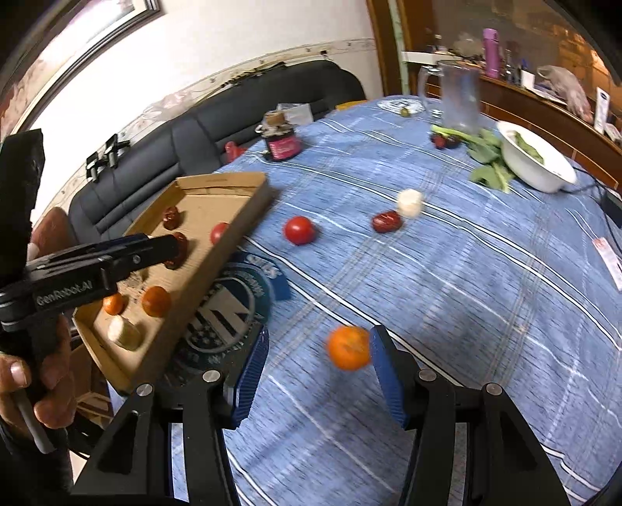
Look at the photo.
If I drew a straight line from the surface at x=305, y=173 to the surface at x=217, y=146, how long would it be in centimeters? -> About 89.7 cm.
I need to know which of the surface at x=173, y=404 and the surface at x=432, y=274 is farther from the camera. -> The surface at x=432, y=274.
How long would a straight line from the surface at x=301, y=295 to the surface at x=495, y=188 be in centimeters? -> About 27.4 cm.
